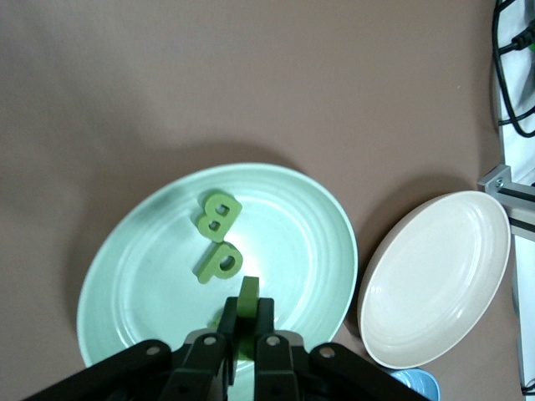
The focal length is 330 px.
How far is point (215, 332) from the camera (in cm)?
12.5
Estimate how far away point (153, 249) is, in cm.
20.8
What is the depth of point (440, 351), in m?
0.362
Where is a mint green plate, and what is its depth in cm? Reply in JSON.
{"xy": [142, 294], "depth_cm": 21.4}
